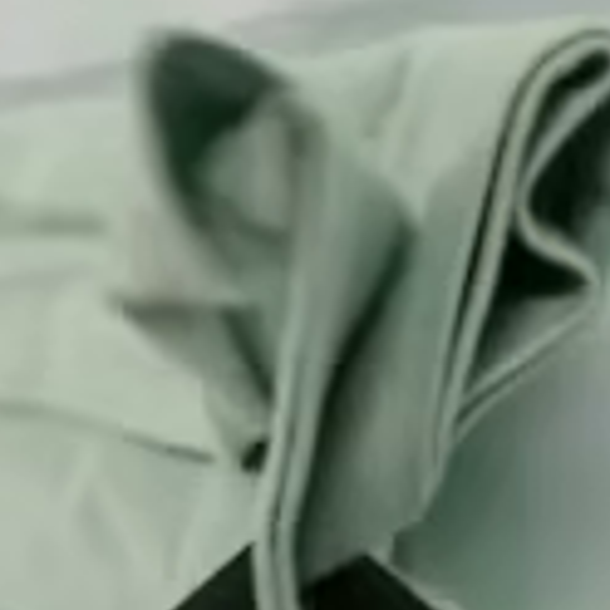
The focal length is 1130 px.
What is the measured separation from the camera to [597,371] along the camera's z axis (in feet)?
0.685

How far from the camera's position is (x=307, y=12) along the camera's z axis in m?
0.229

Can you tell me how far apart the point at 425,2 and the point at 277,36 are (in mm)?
37

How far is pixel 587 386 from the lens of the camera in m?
0.211

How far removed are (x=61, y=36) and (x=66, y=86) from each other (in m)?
0.012

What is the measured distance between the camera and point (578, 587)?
22.3 cm

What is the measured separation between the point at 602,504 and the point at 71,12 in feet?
0.555

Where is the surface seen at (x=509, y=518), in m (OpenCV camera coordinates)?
(0.042, 0.044, 0.229)

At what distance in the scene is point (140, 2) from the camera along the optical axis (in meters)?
0.259

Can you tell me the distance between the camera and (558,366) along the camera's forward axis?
213mm

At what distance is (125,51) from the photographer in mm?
267

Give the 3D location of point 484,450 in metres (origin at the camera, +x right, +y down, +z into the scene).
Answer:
(0.036, 0.030, 0.229)

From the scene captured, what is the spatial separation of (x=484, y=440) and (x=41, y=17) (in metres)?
0.153

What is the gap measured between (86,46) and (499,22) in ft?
0.380

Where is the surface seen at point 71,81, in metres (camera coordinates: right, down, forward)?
(-0.058, -0.056, 0.283)

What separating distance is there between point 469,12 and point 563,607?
118 mm

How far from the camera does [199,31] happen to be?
9.47 inches

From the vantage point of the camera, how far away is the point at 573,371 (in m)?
0.212
